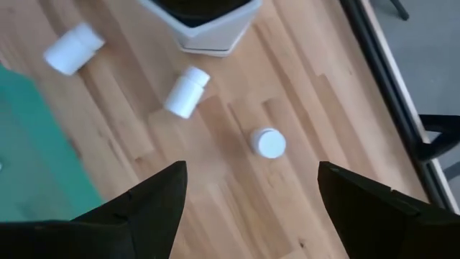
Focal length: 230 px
The longest side of the bottle @ (187,91) is approximately 0.071 m.
The bottle @ (187,91) measures 0.039 m across.
